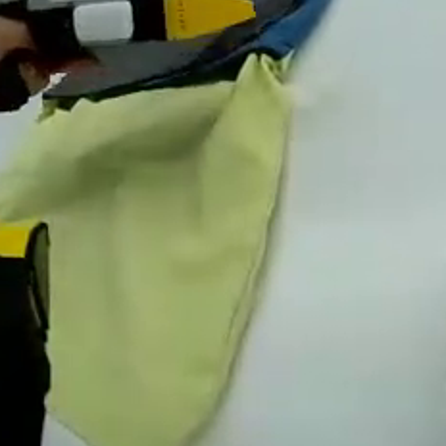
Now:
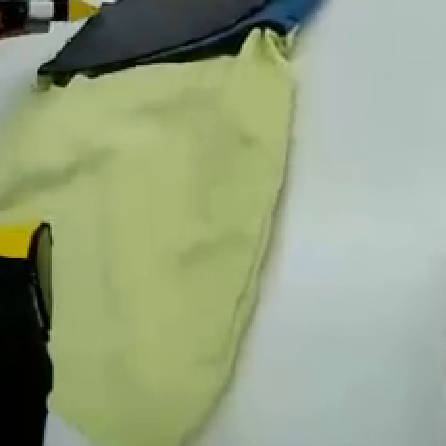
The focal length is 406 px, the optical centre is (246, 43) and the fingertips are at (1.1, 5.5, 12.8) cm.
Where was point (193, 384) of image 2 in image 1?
[192, 390]
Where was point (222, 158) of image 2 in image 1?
[219, 176]
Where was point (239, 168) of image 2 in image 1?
[236, 185]
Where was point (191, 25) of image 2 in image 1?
[190, 51]
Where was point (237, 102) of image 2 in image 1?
[234, 124]
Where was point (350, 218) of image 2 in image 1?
[343, 230]
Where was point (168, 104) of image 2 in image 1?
[168, 127]
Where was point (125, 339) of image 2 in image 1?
[126, 349]
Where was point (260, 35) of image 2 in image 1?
[256, 61]
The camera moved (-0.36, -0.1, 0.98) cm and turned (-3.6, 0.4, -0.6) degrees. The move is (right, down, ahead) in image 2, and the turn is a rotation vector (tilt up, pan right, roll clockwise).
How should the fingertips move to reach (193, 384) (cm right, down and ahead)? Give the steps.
Same point in image 1: (192, 390)
Lens distortion: too large to triangulate
Estimated depth ≈ 10.7 cm
Right of the camera ≈ -1.9 cm
Down from the camera ≈ 12.3 cm
From the fingertips = (right, down, depth) − fingertips = (-1.9, 12.3, 10.7) − (1.1, 5.5, 12.8) = (-3.0, 6.8, -2.1) cm
If I closed now, would that point be between the fingertips? no
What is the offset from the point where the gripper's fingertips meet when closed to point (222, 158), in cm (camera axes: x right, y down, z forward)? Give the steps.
Same point in image 1: (219, 176)
Lens distortion: too large to triangulate
Estimated depth ≈ 19.1 cm
Right of the camera ≈ -1.2 cm
Down from the camera ≈ 5.6 cm
From the fingertips = (right, down, depth) − fingertips = (-1.2, 5.6, 19.1) − (1.1, 5.5, 12.8) = (-2.3, 0.1, 6.3) cm
If I closed now, would that point be between the fingertips? no
